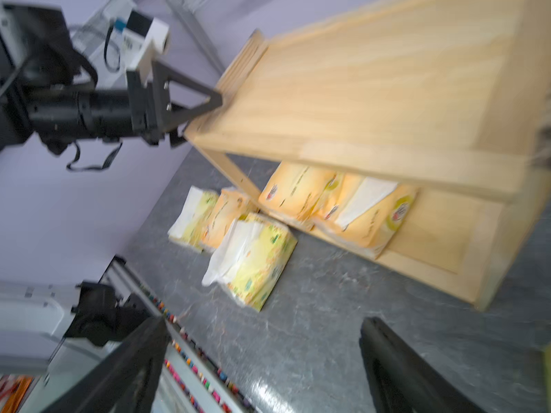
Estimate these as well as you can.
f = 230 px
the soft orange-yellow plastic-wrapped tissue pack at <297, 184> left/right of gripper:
Right
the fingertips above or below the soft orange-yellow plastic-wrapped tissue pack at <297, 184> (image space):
Below
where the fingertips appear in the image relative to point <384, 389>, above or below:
Above
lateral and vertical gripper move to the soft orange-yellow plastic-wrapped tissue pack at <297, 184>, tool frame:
Right by 2.2 in, then down by 2.1 in
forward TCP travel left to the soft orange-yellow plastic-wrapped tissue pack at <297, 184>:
11.0 in
